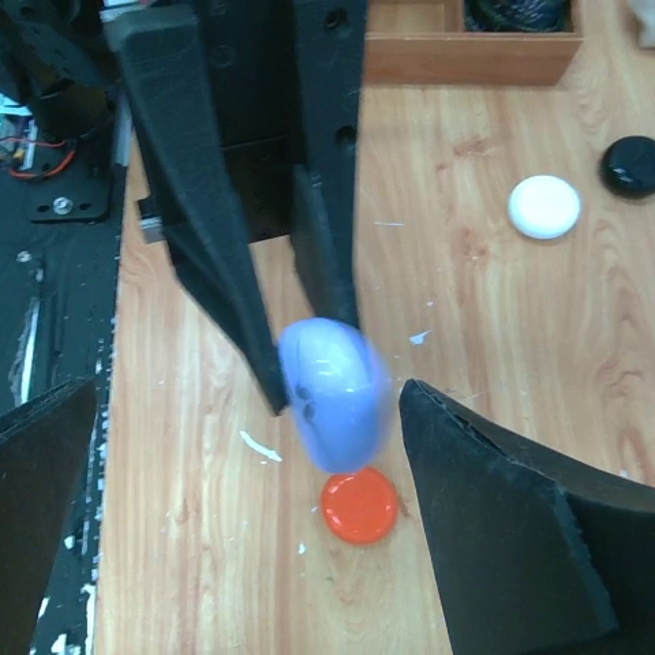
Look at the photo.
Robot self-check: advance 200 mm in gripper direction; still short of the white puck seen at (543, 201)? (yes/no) Yes
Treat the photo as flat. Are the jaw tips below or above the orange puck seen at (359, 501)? Above
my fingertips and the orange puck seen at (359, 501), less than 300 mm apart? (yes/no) Yes
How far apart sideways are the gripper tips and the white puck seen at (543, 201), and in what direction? Right by 208 mm
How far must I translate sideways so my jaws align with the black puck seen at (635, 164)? Right by 278 mm
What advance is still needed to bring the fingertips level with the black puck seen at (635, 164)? About 261 mm
